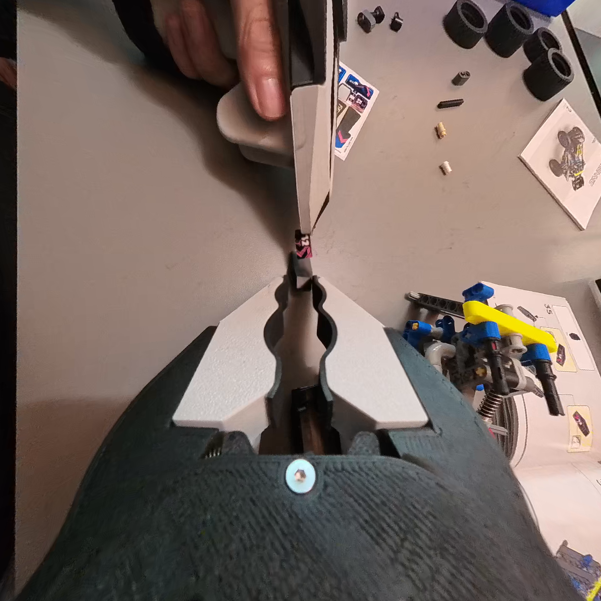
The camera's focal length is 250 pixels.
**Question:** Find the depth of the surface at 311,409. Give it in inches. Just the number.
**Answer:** 6

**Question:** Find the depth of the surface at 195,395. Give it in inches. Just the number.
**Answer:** 3

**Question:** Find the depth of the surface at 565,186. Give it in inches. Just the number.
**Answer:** 11

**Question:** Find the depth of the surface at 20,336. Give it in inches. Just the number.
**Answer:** 4

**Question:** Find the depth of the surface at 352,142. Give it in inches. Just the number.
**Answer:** 8

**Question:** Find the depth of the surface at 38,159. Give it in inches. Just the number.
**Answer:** 5

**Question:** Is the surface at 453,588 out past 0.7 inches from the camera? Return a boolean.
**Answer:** True

